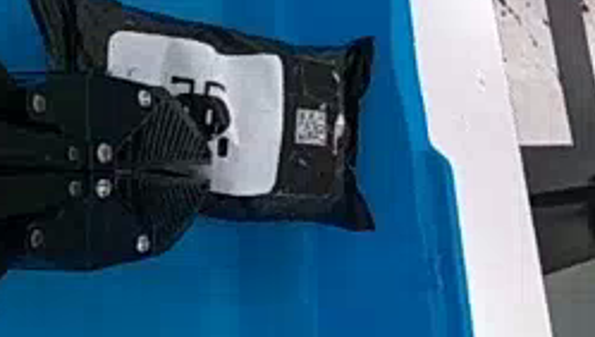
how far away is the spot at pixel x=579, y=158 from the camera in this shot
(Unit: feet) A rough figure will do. I'd say 6 ft.
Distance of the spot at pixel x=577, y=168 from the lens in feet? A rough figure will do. The camera is 6 ft from the spot at pixel x=577, y=168.
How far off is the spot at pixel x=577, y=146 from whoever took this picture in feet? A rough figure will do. The spot at pixel x=577, y=146 sits about 6 ft away.
